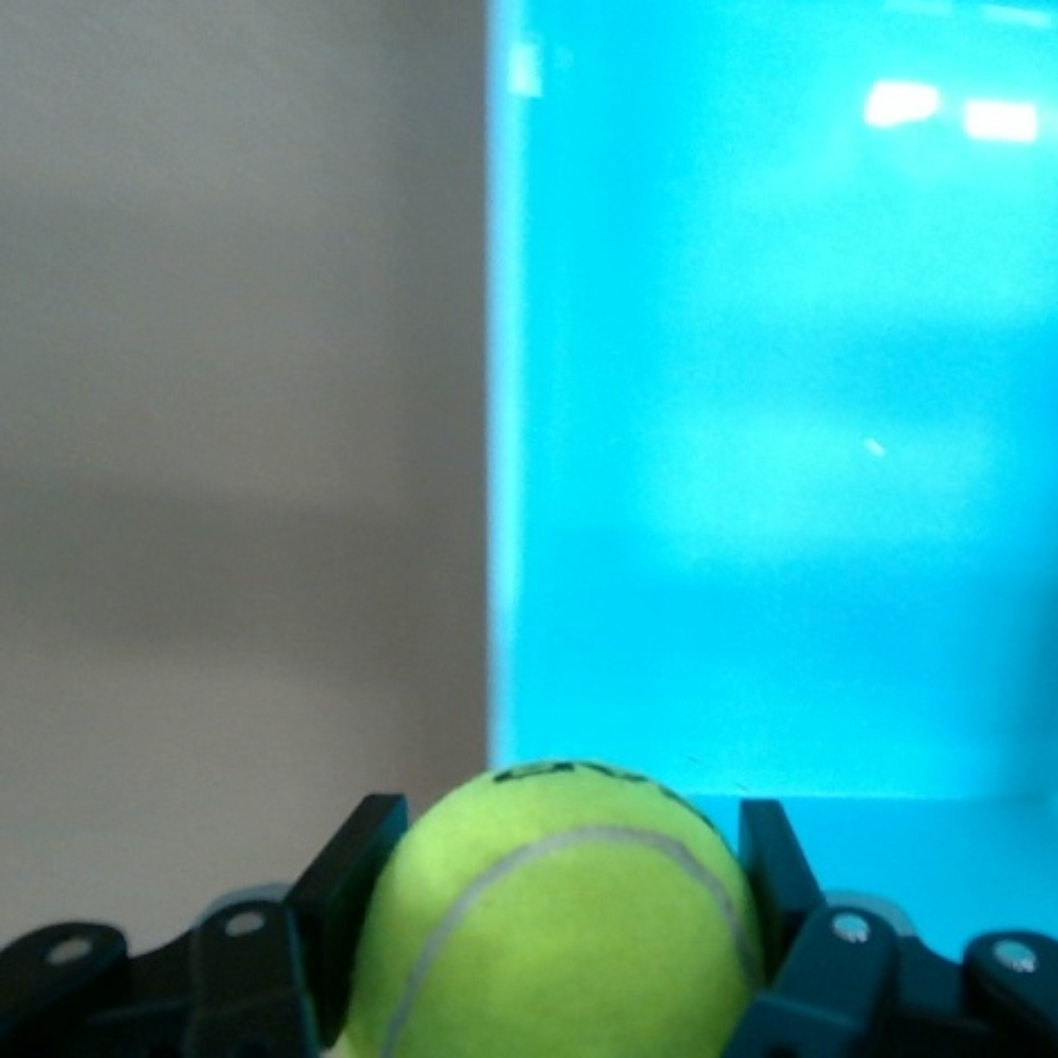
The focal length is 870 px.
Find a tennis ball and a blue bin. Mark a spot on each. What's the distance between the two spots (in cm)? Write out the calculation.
Tennis ball: at (563, 910), depth ~ 11.6 cm
Blue bin: at (924, 302), depth ~ 28.3 cm
Difference in the image plane ~ 16.1 cm
Depth difference = 28.3 - 11.6 = 16.7 cm
Distance = sqrt(difference in the image plane**2 + depth difference**2) = sqrt(16.1**2 + 16.7**2) = 23.2 cm
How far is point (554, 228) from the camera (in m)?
0.265
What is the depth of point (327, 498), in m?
0.293
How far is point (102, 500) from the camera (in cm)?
28.8
